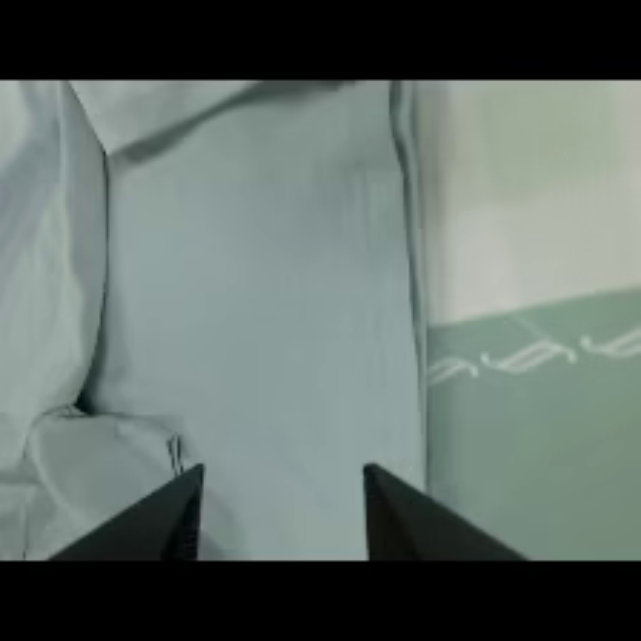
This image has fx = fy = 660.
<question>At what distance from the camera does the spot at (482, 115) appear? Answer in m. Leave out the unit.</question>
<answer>0.243</answer>
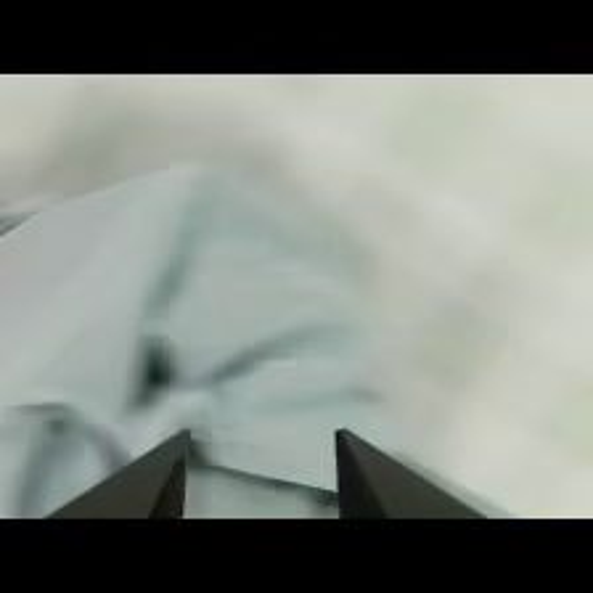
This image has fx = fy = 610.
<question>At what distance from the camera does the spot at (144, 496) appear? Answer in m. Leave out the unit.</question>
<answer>0.142</answer>
